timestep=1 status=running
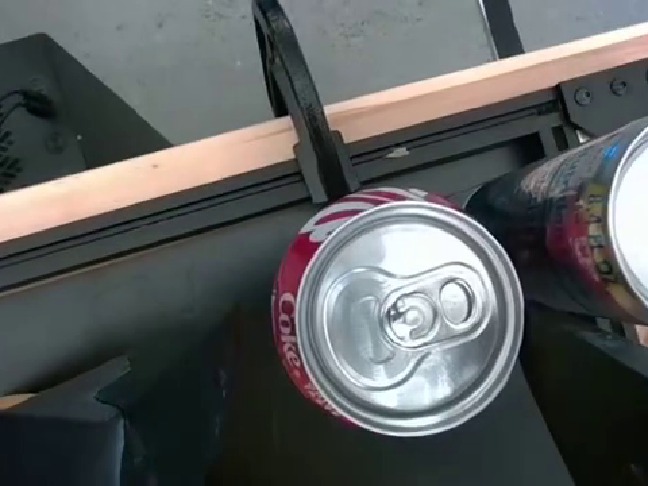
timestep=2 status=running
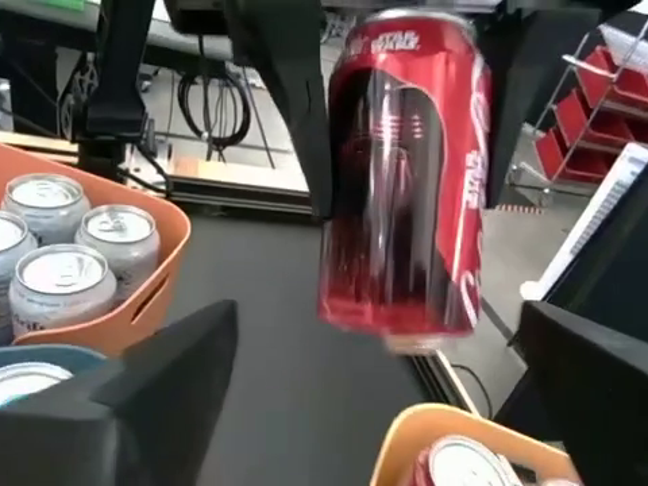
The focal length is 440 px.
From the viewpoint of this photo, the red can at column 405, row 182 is 15.3 centimeters away.
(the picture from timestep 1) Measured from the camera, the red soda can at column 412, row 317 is 9.4 centimeters away.
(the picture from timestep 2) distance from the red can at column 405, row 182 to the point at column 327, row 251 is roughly 4.2 centimeters
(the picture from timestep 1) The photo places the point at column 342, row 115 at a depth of 22.2 centimeters.
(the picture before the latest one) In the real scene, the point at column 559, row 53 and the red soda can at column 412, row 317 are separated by 21.0 centimeters, point to point.
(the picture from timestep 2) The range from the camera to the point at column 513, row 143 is 17.6 centimeters.
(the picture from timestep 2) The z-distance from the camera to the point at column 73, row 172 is 40.5 centimeters.
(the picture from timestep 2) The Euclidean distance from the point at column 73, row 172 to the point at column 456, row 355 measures 162.4 centimeters.
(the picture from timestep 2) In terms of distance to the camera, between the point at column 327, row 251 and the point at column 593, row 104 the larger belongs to the point at column 593, row 104.
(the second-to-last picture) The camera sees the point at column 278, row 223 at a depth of 21.7 centimeters.
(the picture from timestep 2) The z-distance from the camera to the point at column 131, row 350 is 7.7 centimeters.
